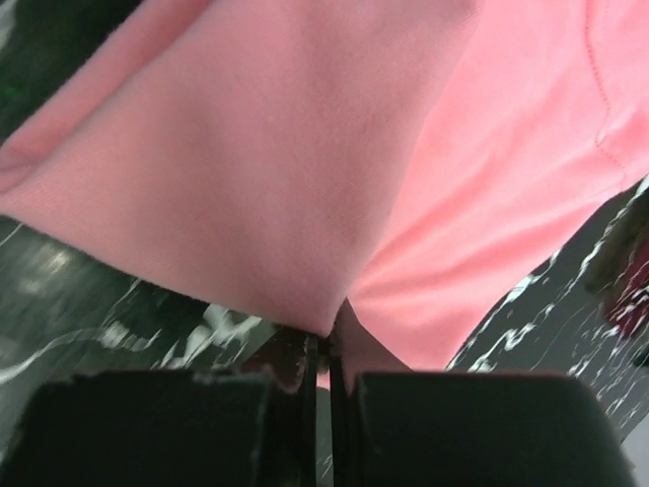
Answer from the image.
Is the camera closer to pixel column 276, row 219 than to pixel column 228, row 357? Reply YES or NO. YES.
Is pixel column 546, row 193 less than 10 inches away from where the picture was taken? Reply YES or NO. YES.
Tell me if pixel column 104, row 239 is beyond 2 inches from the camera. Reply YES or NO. YES.
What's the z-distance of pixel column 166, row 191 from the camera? Pixel column 166, row 191 sits about 3.8 inches away.
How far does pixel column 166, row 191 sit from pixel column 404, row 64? It comes to 2.9 inches.
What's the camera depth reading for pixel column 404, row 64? I'd say 4.3 inches.
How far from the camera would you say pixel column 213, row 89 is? I'd say 3.7 inches.
